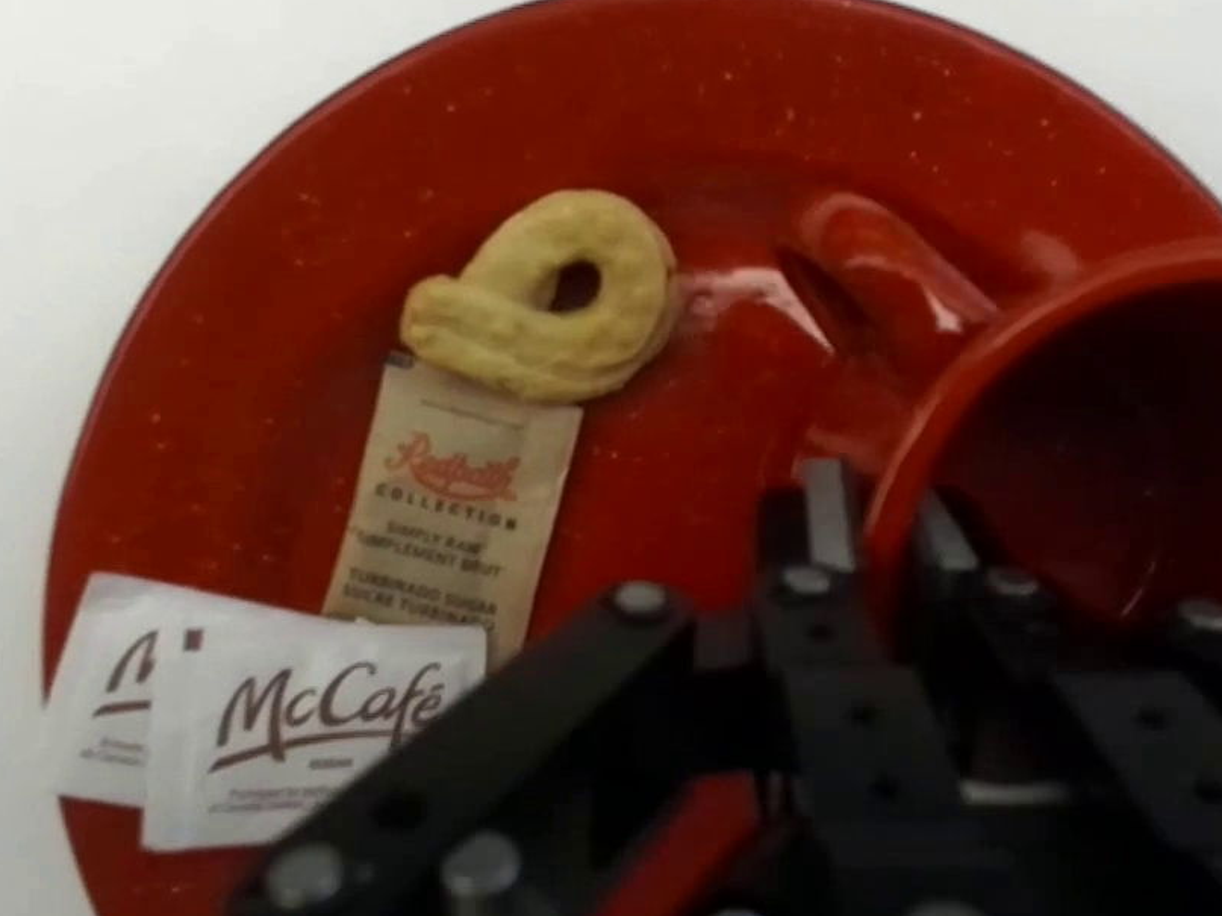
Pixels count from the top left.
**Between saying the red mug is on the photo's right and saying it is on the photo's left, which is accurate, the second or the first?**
the first

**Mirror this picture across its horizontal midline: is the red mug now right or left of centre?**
right

